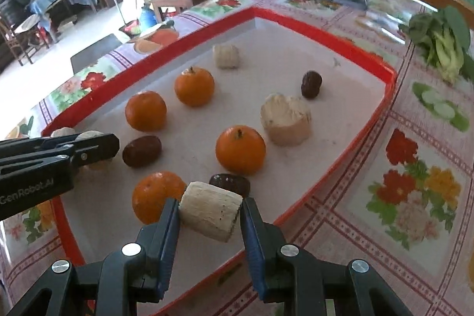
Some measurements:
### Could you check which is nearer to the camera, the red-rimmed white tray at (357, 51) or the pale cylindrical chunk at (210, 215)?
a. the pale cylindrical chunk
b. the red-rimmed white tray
a

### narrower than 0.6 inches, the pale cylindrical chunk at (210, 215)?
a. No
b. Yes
a

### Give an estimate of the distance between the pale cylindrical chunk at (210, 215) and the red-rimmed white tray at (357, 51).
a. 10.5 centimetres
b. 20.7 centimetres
b

